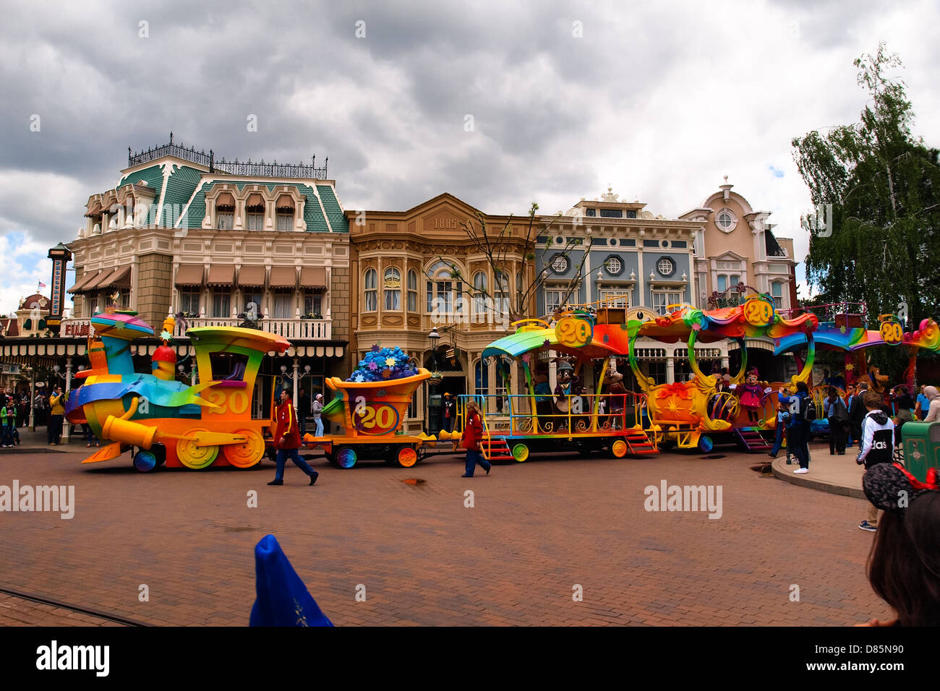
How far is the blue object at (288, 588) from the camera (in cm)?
210.0
